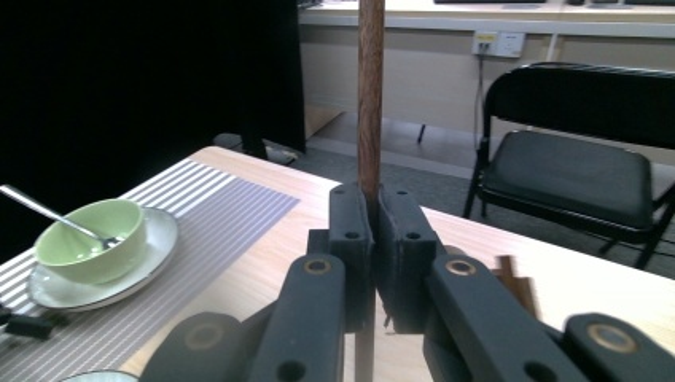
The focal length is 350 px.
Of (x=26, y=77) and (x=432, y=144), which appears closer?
(x=26, y=77)

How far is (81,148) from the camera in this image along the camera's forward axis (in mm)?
1257

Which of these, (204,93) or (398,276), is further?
(204,93)

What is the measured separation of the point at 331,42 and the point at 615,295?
1574 millimetres

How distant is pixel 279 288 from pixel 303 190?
0.668ft

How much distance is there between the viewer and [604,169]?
0.940m

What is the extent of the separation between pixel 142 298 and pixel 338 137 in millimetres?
1795

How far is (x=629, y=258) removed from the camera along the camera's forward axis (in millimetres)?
1195

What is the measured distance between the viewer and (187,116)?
1.596 metres

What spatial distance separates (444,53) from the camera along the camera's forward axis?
1.419m

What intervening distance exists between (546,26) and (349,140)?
1164 mm

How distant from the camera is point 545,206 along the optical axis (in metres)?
0.875

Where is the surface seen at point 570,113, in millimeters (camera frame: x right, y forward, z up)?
(511, 749, 166)

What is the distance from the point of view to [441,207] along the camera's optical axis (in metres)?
1.561

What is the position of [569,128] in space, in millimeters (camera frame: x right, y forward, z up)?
(528, 779, 140)

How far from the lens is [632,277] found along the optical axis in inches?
15.50

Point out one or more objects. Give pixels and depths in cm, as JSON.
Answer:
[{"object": "unmarked wooden chopstick", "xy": [368, 96], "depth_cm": 10.1}]

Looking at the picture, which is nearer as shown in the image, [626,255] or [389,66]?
[626,255]
